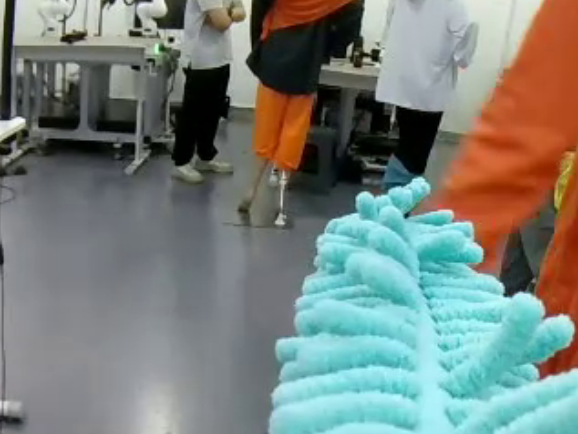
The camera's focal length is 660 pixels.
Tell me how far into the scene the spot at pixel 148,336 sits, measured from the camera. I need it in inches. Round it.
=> 92
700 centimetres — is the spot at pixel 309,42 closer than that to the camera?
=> yes
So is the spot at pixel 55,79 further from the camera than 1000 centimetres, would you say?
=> no
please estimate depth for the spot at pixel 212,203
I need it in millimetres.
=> 3708
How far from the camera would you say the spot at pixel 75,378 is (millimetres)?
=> 2047
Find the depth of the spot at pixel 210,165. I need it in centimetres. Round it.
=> 415
